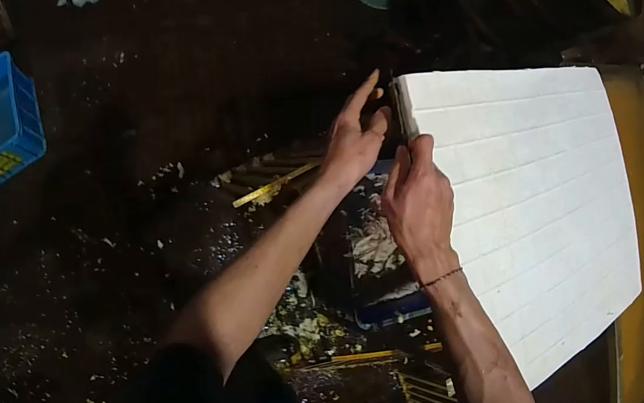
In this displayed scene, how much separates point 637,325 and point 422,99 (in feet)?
4.029

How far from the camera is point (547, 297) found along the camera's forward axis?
1.561ft

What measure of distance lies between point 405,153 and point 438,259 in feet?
0.402

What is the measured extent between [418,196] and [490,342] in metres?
0.165

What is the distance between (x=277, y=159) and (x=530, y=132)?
0.973 m

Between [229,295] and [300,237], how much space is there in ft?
0.329

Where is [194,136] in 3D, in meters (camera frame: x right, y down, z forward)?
(-0.487, -0.237, 1.307)

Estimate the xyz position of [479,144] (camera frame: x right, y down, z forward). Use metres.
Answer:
(0.207, -0.075, 0.448)

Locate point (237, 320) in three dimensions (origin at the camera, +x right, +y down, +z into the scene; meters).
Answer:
(-0.078, 0.106, 0.311)

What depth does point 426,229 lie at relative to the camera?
13.74 inches

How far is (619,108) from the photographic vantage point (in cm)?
88.4

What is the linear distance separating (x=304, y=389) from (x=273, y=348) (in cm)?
21.2

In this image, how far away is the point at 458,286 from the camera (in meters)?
0.329

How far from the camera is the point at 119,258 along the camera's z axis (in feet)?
3.766

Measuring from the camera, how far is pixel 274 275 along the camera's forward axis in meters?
0.340

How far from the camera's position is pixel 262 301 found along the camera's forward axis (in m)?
0.329

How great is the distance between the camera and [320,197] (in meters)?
0.390

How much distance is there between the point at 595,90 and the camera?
0.546 m
